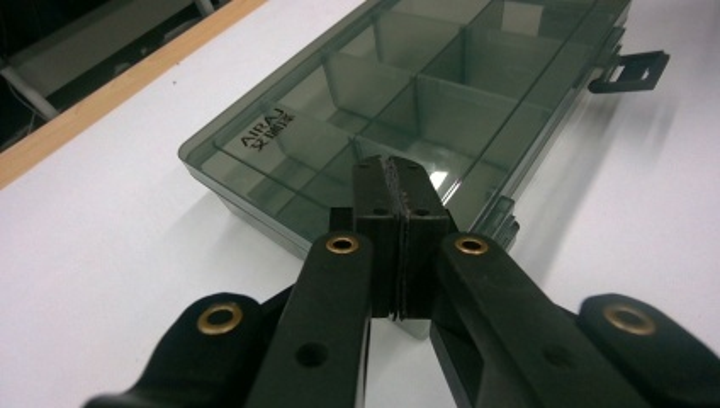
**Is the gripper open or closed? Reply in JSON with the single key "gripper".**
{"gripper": "closed"}

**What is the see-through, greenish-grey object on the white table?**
It is a plastic storage box divided into compartments.

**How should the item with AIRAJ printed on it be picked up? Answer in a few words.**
Gently, by its edges, keeping it level.

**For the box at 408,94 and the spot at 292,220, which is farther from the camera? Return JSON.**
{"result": "box at 408,94"}

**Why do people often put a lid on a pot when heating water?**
A lid keeps the heat in, so the water boils sooner.

